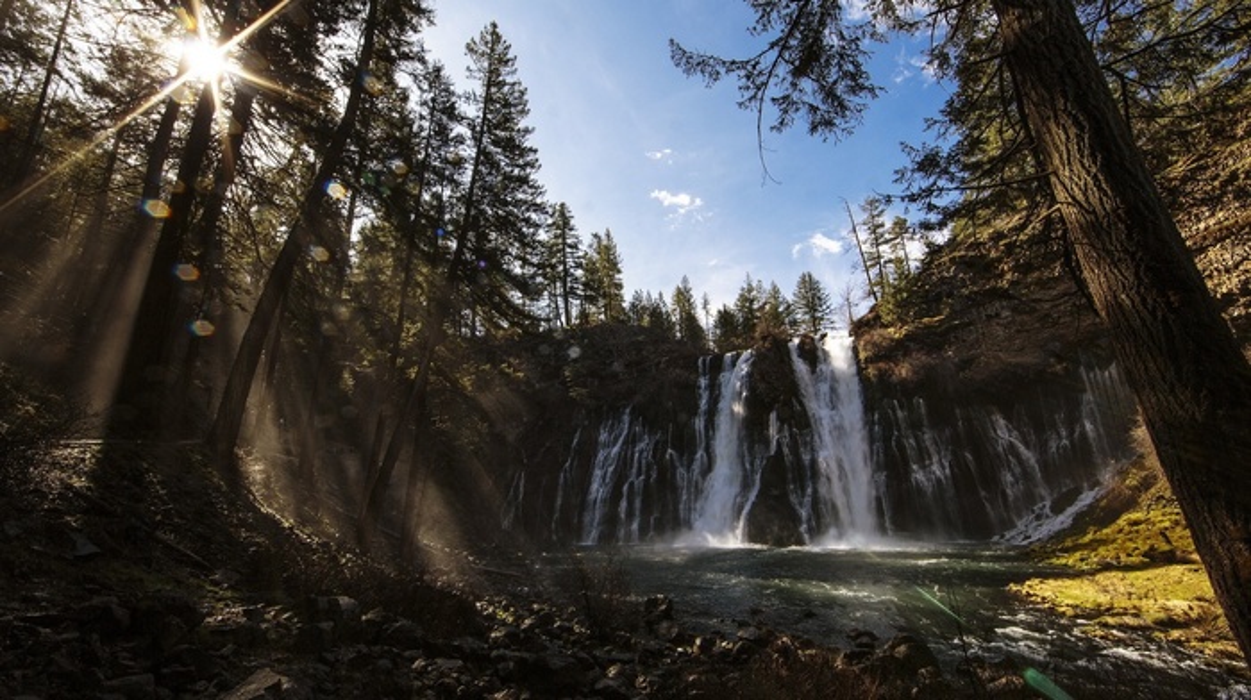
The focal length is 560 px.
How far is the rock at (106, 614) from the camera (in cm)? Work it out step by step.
Edge pixels: (75, 616), (130, 616)
True size ≈ 37.8 cm
Apparent size = 130 - 75 = 55 px
Depth = focal length * true size / apparent size = 560 * 37.8 / 55 = 384.9 cm
